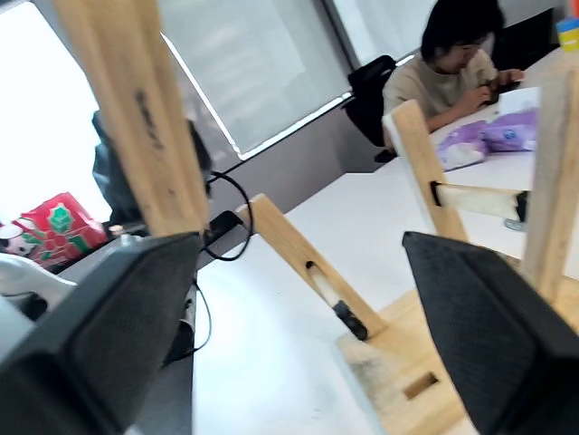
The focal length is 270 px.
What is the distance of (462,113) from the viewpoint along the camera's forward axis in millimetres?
920

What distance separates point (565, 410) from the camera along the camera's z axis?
1.77 inches

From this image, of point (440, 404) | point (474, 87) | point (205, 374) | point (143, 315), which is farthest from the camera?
point (474, 87)

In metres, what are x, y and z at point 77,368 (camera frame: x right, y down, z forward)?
(-0.038, 0.024, 0.048)

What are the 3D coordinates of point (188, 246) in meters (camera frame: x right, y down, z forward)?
(-0.033, 0.005, 0.088)

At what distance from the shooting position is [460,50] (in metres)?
0.903

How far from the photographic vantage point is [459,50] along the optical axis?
908 mm

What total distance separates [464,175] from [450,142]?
0.100 meters

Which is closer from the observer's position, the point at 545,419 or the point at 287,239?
the point at 545,419

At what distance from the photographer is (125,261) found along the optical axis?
6.5 cm

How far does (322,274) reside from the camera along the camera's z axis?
0.303 m

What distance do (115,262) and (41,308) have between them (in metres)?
0.406

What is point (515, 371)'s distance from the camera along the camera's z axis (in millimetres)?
52

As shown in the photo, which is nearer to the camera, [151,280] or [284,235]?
[151,280]

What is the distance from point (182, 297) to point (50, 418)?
4.0 cm

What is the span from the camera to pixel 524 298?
2.18 inches

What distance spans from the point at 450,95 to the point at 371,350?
3.666ft
